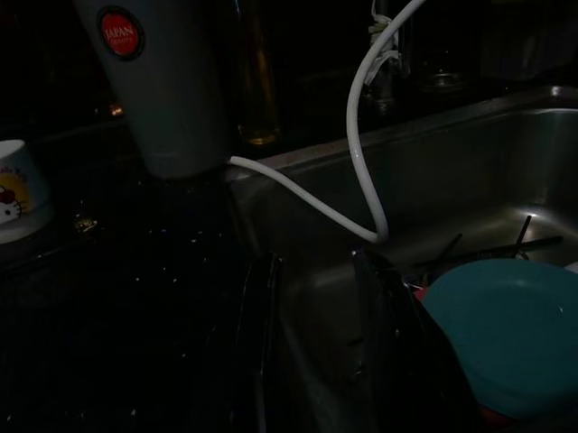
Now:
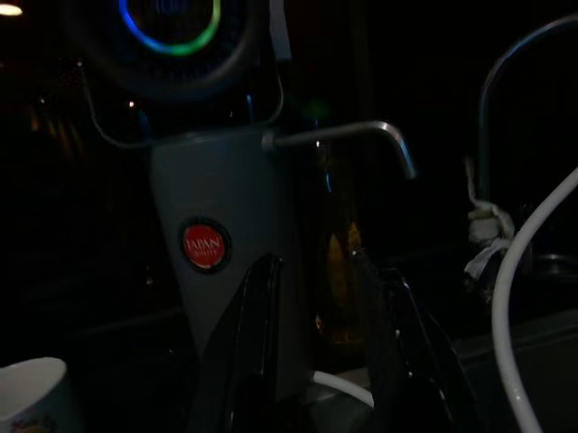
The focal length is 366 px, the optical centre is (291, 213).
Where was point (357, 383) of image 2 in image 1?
[268, 166]
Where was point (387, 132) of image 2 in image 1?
out of view
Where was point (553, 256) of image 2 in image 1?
[443, 74]
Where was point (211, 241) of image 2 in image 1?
[126, 29]
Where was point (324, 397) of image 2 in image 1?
[241, 177]
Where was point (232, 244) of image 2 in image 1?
[144, 32]
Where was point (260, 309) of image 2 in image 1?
on the gripper
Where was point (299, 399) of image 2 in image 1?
[220, 175]
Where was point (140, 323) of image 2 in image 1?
[85, 132]
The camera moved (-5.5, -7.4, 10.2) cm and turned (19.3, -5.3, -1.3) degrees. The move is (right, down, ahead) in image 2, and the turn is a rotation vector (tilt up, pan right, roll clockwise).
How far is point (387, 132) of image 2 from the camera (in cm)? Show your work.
In image 1: out of view, so can't triangulate
Depth by eye ≈ 23.3 cm
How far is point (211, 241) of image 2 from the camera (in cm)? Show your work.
In image 1: (126, 29)
Lens distortion: small
Without the rotation = (126, 29) rotated by (-19.3, 5.3, 1.3) degrees = (182, 166)
Parallax in y = 166 - 241 = -75 px
Pixels from centre = 166 - 213 = -47 px
Depth = (focal length * move down - pixels from centre * move ahead) / parallax = (366 * (-7.4) - (-47) * 10.2) / (-75) = (-2708.4 - (-479.4)) / (-75) = -2229 / (-75) = 29.7 cm
